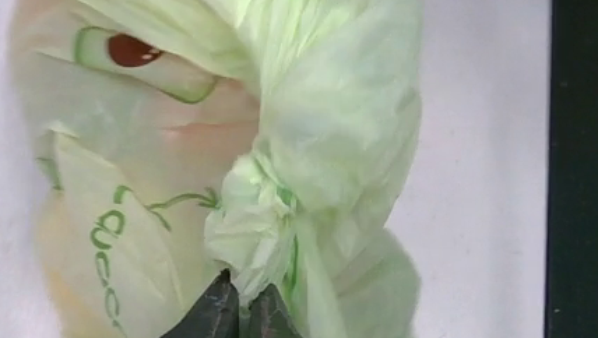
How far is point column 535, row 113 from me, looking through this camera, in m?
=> 0.376 m
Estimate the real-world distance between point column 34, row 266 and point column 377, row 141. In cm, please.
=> 21.5 cm
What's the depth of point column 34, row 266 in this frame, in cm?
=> 29.2 cm
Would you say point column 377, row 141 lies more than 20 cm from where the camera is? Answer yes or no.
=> no
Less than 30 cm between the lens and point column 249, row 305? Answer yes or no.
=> yes
